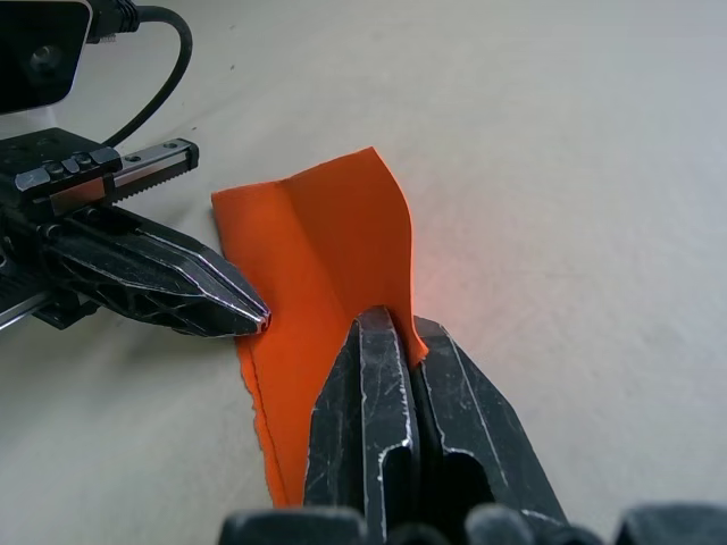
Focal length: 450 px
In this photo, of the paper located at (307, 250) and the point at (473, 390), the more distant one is the paper located at (307, 250).
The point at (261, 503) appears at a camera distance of 10.7 centimetres.
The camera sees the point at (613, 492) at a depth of 8.4 centimetres.
